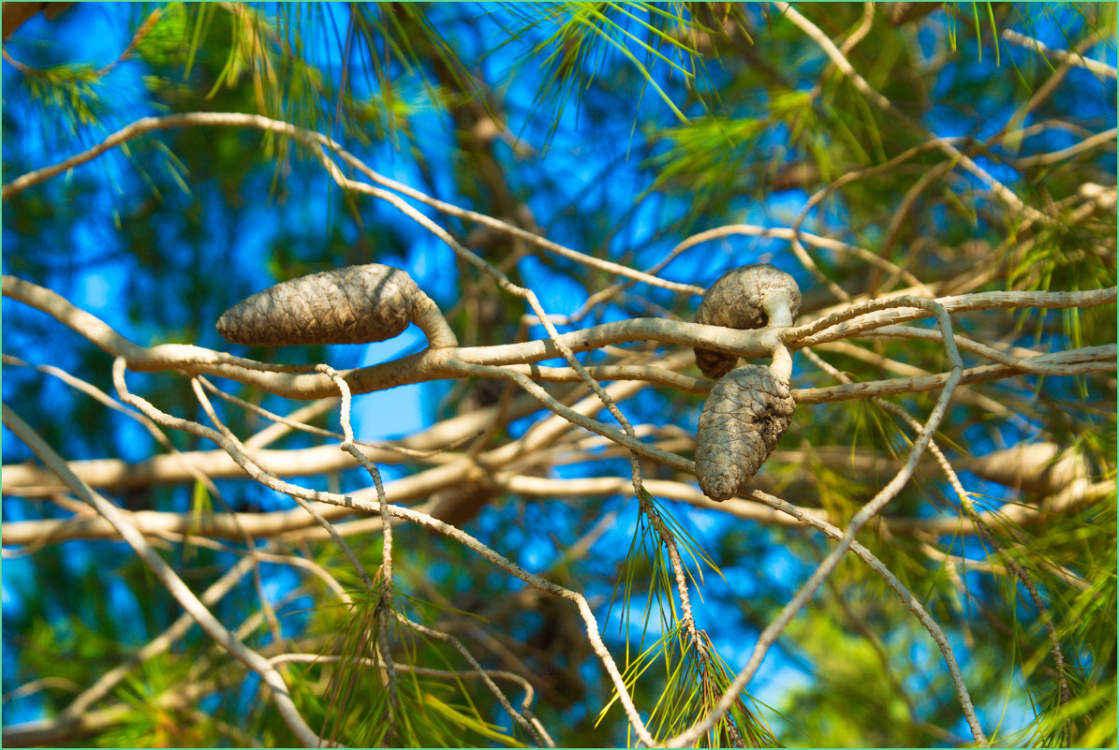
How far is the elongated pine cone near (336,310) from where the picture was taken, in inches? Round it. roughly 15 in
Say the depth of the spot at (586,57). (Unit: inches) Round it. roughly 17 in
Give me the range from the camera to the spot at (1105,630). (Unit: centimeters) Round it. roughly 39 cm
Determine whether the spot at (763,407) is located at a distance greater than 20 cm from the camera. yes
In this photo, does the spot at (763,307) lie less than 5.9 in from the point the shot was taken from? no
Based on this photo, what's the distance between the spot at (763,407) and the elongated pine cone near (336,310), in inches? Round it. roughly 7 in
